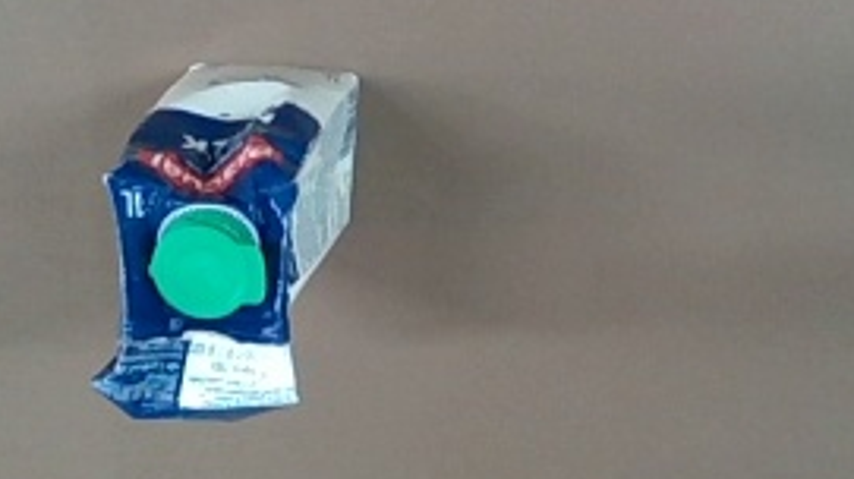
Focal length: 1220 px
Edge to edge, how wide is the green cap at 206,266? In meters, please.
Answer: Approx. 0.035 m
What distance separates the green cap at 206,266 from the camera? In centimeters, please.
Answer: Approx. 36.1 cm
